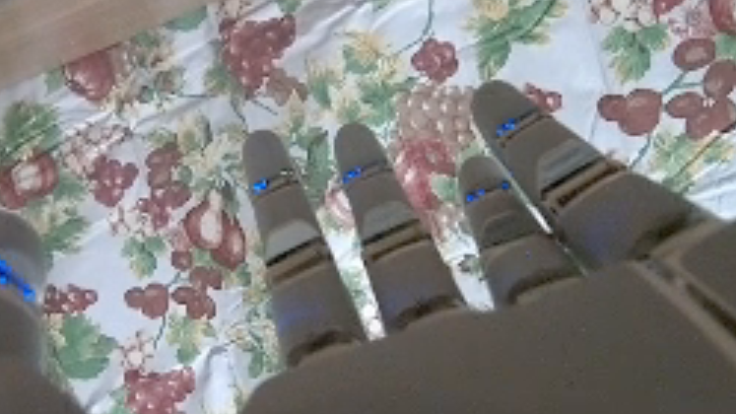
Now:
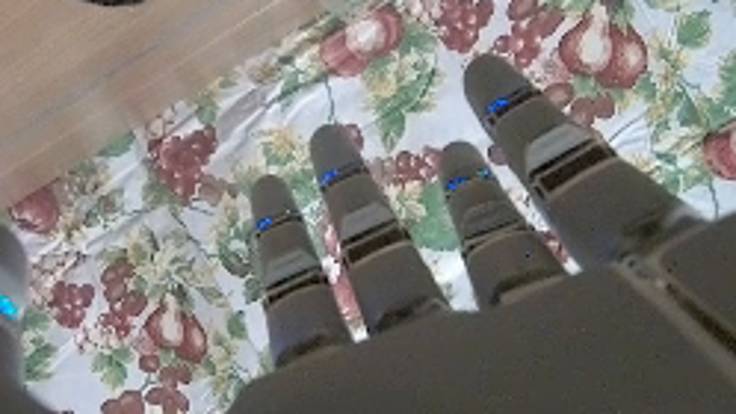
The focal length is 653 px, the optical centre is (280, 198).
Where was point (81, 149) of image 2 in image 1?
[147, 11]
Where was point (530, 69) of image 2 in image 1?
[669, 16]
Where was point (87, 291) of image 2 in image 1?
[129, 170]
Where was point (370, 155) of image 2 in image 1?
[462, 82]
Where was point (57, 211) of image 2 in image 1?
[112, 79]
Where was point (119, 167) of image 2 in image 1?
[185, 43]
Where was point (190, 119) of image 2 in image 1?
[270, 4]
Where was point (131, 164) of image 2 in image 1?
[198, 42]
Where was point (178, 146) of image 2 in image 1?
[252, 32]
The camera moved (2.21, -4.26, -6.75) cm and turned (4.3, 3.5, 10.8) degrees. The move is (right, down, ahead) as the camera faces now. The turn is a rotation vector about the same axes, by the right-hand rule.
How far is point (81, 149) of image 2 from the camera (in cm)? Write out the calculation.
Match in image 1: (147, 11)
Lens distortion: small, but non-square pixels can throw off triangulation
Depth by eye ≈ 73.3 cm
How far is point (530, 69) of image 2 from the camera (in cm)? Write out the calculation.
Match in image 1: (669, 16)
Lens distortion: small, but non-square pixels can throw off triangulation
Depth by eye ≈ 71.6 cm
